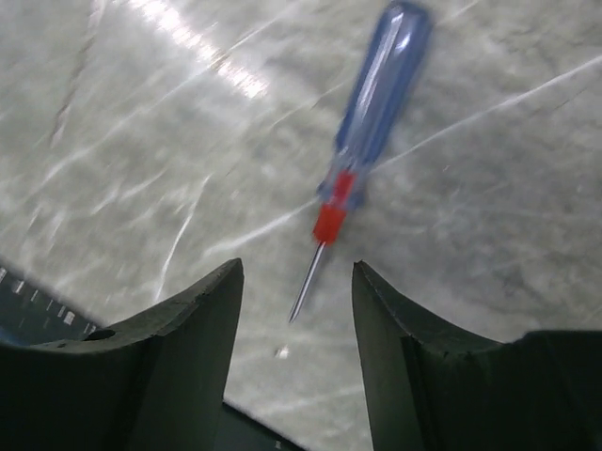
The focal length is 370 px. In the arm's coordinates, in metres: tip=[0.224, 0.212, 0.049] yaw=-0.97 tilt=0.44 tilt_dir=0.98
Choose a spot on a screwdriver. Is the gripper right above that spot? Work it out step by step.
Screwdriver: at (400, 39)
Where the gripper would land: (311, 224)
Error right in the picture ≈ 0.035 m
Error up in the picture ≈ 0.083 m
Picture right, in the arm's axes = (cos(yaw), sin(yaw)) = (cos(-0.97), sin(-0.97)) = (0.565, -0.825)
Picture up, in the arm's axes = (-sin(yaw), cos(yaw)) = (0.825, 0.565)
Move = error right * picture right + error up * picture up = 0.035 * (0.565, -0.825) + 0.083 * (0.825, 0.565) = (0.088, 0.018) m
Target = tip + move = (0.224, 0.212) + (0.088, 0.018) = (0.312, 0.230) m
Distance to move = sqrt(0.088^2 + 0.018^2) = 0.090 m
Lined up (within 0.02 m)? 0.090 >= 0.02, so no
